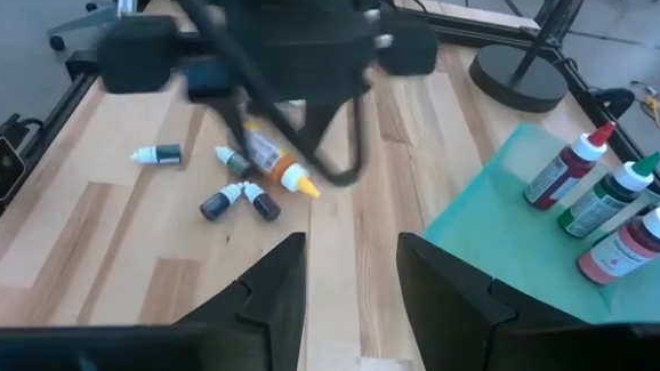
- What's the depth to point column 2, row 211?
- Approx. 31.6 cm
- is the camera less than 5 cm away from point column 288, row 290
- No
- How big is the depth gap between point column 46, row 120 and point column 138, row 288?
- Approx. 9.1 cm
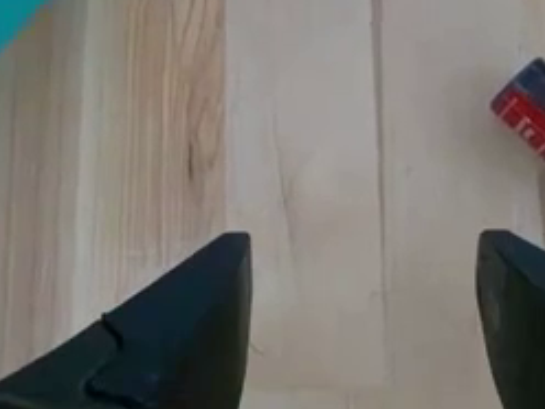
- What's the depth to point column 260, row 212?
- Approx. 20.2 cm
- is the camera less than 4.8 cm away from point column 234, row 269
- No
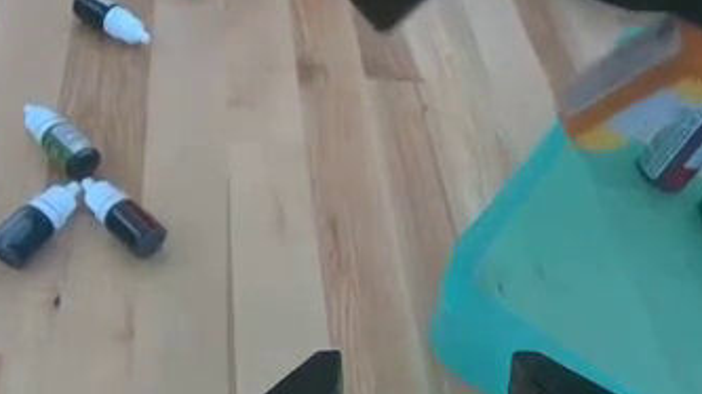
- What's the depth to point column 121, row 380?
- Approx. 28.4 cm
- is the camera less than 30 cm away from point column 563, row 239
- No
